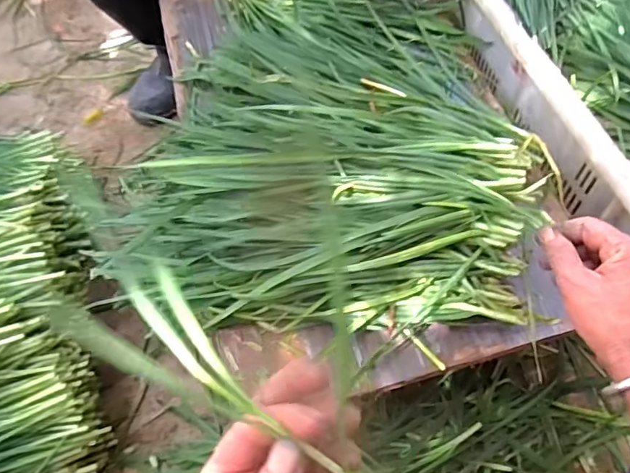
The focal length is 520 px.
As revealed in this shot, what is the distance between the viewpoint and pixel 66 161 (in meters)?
0.893

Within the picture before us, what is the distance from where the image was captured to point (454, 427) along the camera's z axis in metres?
0.665

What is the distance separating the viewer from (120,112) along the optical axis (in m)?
1.134

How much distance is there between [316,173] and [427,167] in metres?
0.117

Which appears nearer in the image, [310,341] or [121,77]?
[310,341]

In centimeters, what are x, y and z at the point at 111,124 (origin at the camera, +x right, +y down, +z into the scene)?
(-41.1, -23.2, 111.8)

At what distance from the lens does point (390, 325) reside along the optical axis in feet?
1.658

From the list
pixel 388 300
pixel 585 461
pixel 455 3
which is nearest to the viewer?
pixel 388 300

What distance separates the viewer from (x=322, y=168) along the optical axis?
1.773 ft

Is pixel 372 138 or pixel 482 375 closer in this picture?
pixel 372 138

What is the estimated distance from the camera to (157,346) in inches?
32.61

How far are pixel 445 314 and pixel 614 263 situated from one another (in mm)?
168

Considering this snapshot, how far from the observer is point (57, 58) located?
1.254 meters

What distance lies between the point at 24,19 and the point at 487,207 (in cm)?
130.9

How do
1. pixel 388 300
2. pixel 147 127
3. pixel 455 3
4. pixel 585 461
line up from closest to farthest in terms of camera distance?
pixel 388 300, pixel 585 461, pixel 455 3, pixel 147 127

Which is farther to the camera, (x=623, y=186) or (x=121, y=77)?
(x=121, y=77)

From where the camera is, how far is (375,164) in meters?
0.514

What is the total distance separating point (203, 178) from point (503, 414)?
1.656 feet

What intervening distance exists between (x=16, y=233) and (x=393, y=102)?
0.496 m

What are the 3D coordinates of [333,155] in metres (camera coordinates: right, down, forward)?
(0.021, -0.083, 0.537)

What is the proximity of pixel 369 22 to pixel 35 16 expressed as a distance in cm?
97.4

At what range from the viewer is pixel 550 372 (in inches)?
29.47

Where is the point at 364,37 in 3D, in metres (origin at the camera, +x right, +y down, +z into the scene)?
(0.072, -0.279, 0.727)
